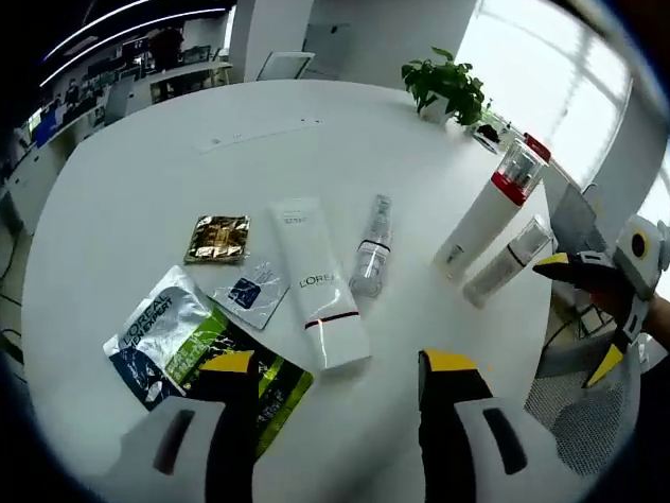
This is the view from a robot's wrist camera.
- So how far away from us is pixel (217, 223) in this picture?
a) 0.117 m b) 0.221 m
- b
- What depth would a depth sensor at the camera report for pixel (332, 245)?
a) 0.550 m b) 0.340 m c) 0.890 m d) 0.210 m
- d
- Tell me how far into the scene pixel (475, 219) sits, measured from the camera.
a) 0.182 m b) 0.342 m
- a
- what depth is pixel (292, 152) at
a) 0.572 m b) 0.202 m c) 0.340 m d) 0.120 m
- c
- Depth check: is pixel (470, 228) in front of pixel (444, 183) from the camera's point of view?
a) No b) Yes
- b
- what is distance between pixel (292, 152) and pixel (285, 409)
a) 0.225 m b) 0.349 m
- b
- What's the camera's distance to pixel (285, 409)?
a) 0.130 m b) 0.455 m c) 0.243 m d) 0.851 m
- a
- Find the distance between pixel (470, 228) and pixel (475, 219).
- 0.012 m
